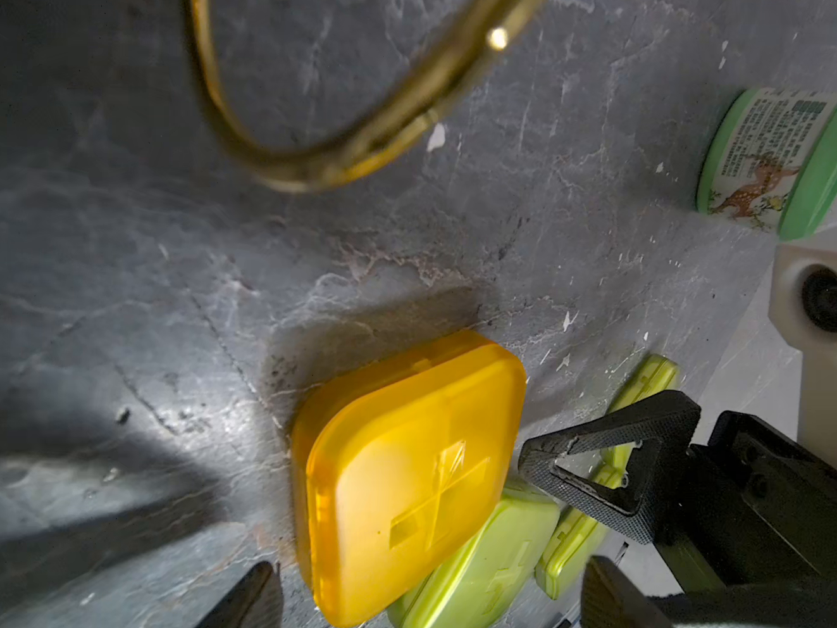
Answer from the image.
<question>How far apart sideways are the gripper tips and the green-lidded jar @ (788, 138), and in what direction? [cm] Answer in JSON. Use signs: + is right.</question>
<answer>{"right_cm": 16.3}</answer>
<question>What's the planar correction from the current tool axis to the lid @ (404, 432)? [cm] Answer in JSON. Count right and down as positive.</question>
<answer>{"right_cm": -0.6, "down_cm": -2.8}</answer>
<question>How much up-down offset separates the green-lidded jar @ (788, 138) from the TCP's approach line in the tool frame? [cm] Answer in JSON. Positive means down.</question>
<answer>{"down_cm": -8.0}</answer>
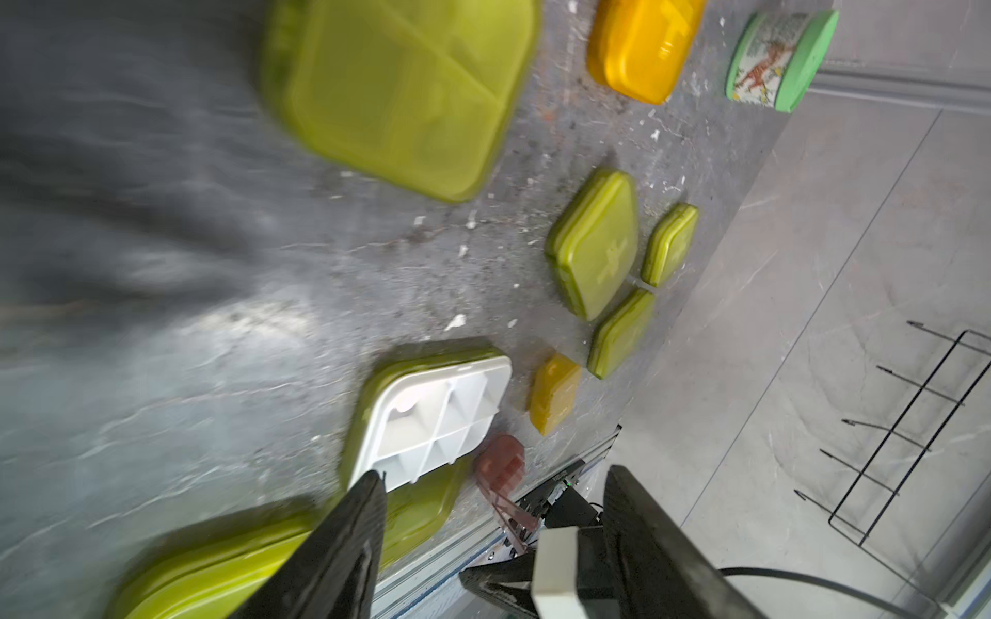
<question>How far apart sideways are the gripper tips and the white four-cell tray @ (435, 411), and in what direction? [cm] Answer in JSON. Use signs: + is right.</question>
<answer>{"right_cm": -2.8}</answer>
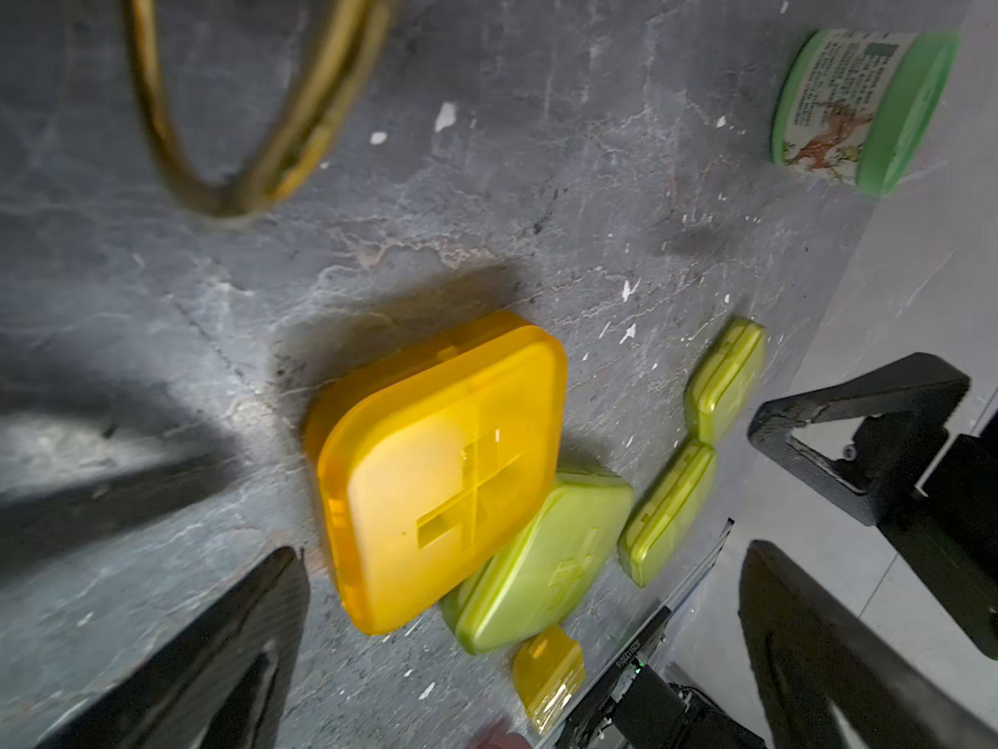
<question>How far apart sideways are the gripper tips and the green lid @ (727, 374), and in what direction? [cm] Answer in JSON. Count right as positive.</question>
<answer>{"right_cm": 12.4}</answer>
